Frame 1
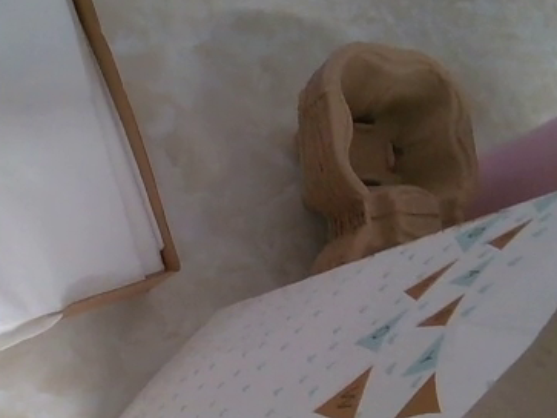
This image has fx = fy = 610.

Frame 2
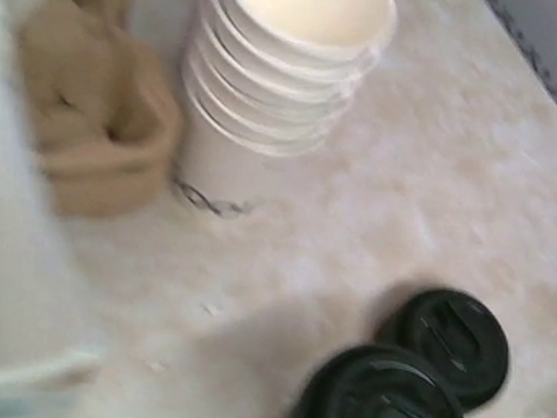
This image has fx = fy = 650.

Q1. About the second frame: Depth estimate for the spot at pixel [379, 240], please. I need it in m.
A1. 0.489 metres

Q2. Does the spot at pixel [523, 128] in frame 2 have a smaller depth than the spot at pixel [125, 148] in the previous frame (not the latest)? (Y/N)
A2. N

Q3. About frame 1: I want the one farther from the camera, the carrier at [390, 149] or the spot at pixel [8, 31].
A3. the carrier at [390, 149]

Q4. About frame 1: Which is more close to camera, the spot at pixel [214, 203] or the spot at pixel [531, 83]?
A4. the spot at pixel [214, 203]

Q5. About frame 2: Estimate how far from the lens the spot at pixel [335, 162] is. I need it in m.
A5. 0.512 metres

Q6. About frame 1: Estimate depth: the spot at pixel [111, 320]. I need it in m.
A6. 0.336 metres

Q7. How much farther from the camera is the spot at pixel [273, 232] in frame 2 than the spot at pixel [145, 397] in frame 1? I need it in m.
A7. 0.150 metres

